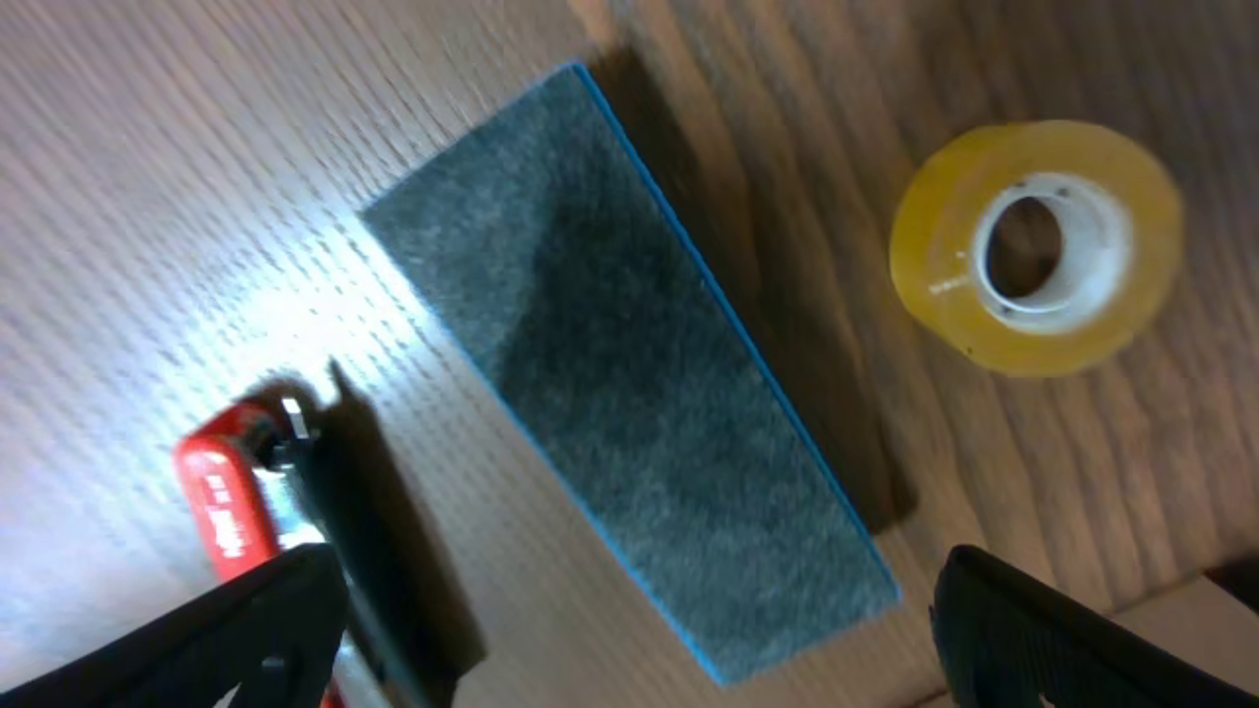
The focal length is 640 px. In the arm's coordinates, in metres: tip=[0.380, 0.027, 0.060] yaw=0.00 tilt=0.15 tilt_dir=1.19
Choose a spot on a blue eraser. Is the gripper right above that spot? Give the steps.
Blue eraser: pixel (630, 374)
Spot straight below the gripper: (618, 443)
Offset right in the image: about 0.002 m
Offset up in the image: about 0.016 m
Image right, in the arm's axes = (cos(yaw), sin(yaw)) = (cos(0.00), sin(0.00)) = (1.000, 0.000)
Image up, in the arm's axes = (-sin(yaw), cos(yaw)) = (0.000, 1.000)
Move = offset right * image right + offset up * image up = 0.002 * (1.000, 0.000) + 0.016 * (0.000, 1.000) = (0.002, 0.016) m
Target = tip + move = (0.380, 0.027) + (0.002, 0.016) = (0.382, 0.043) m
Distance to move = sqrt(0.002^2 + 0.016^2) = 0.016 m
Lined up (within 0.02 m)? 0.016 < 0.02, so yes
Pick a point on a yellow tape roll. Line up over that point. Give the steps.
Yellow tape roll: pixel (1037, 246)
Spot straight below the gripper: (618, 443)
Offset right in the image: about 0.101 m
Offset up in the image: about 0.040 m
Image right, in the arm's axes = (cos(yaw), sin(yaw)) = (cos(0.00), sin(0.00)) = (1.000, 0.000)
Image up, in the arm's axes = (-sin(yaw), cos(yaw)) = (0.000, 1.000)
Move = offset right * image right + offset up * image up = 0.101 * (1.000, 0.000) + 0.040 * (0.000, 1.000) = (0.101, 0.040) m
Target = tip + move = (0.380, 0.027) + (0.101, 0.040) = (0.481, 0.067) m
Distance to move = sqrt(0.101^2 + 0.040^2) = 0.109 m
Lined up already (within 0.02 m)? 0.109 >= 0.02, so no
